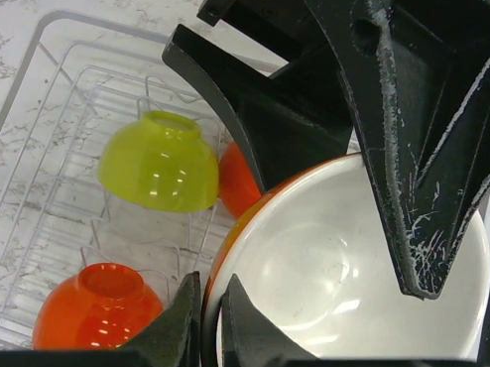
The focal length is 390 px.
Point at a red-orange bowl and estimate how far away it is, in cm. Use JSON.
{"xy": [97, 305], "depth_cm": 28.9}
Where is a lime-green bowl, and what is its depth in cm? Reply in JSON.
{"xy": [158, 164], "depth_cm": 31.0}
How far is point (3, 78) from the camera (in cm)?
45.5
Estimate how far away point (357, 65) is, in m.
0.105
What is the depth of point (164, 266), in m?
0.410
